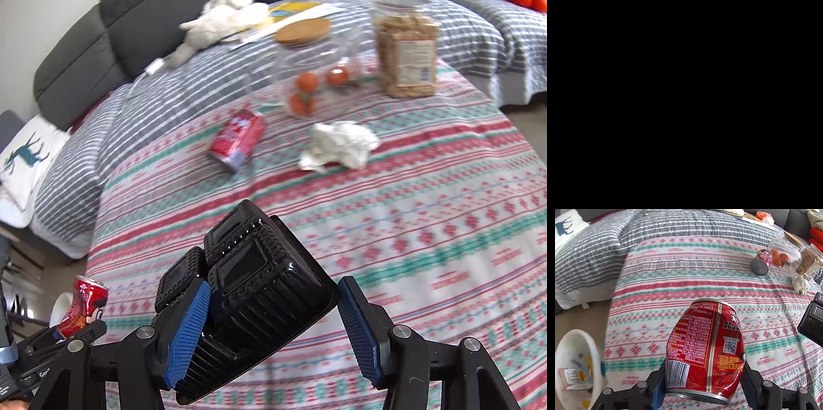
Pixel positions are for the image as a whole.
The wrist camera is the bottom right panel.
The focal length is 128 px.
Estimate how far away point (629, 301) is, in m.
0.201
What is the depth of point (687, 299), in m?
0.225
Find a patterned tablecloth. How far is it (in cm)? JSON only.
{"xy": [672, 303], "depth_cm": 21.5}
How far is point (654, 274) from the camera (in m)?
0.239
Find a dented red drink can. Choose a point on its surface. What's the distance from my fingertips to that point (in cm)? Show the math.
Where the fingertips would meet: at (705, 359), depth ~ 13.1 cm
Dented red drink can: at (707, 346), depth ~ 8.6 cm
Ahead = object depth - fingertip depth = 8.6 - 13.1 = -4.5 cm
Right of the fingertips ~ 0.1 cm
Down from the fingertips ~ -2.1 cm
Straight-line distance = sqrt(ahead**2 + right**2 + down**2) = sqrt((-4.5)**2 + 0.1**2 + (-2.1)**2) = 5.0 cm
